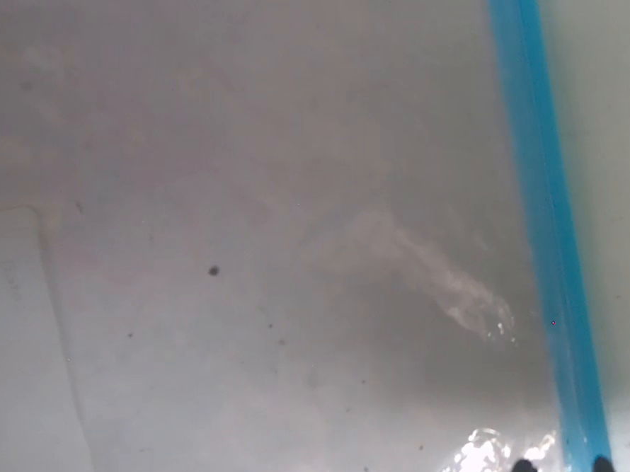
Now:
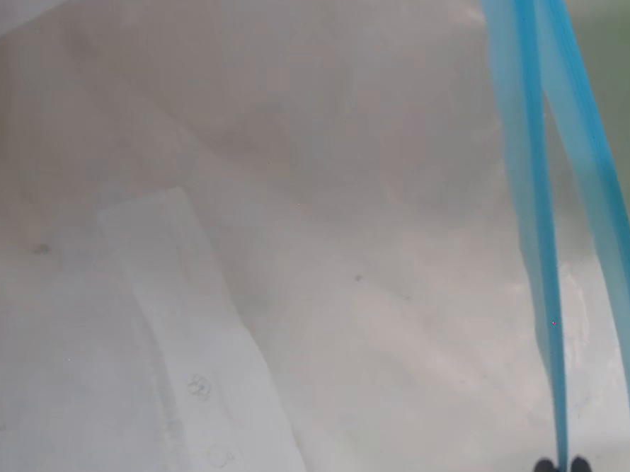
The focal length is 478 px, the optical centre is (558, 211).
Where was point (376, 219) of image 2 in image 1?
[226, 207]
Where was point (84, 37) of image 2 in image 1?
out of view
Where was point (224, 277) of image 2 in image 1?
[4, 291]
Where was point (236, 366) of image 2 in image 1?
[35, 426]
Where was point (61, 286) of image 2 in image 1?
out of view
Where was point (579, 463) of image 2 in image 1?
on the gripper
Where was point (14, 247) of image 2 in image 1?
out of view
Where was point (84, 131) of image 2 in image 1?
out of view
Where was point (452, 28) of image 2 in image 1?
out of view
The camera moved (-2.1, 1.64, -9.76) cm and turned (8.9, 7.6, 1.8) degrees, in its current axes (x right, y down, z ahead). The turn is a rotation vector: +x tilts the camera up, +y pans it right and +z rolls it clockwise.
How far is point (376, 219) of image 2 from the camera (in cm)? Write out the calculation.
Match in image 1: (226, 207)
Lens distortion: small
Corrected for the turn = (226, 207) rotated by (-8.9, -7.6, -1.8) degrees = (117, 299)
Disparity in x = 117 - 376 = -259 px
Pixels from centre = 117 - 558 = -441 px
Depth = (focal length · move right - pixels from centre · move ahead) / disparity = (478 · (-2.1) - (-441) · (-9.76)) / (-259) = (-1003.8 - 4304.16) / (-259) = -5307.96 / (-259) = 20.5 cm
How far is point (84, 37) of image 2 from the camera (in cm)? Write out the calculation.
Match in image 1: out of view, so can't triangulate
Estimated depth ≈ 20.0 cm
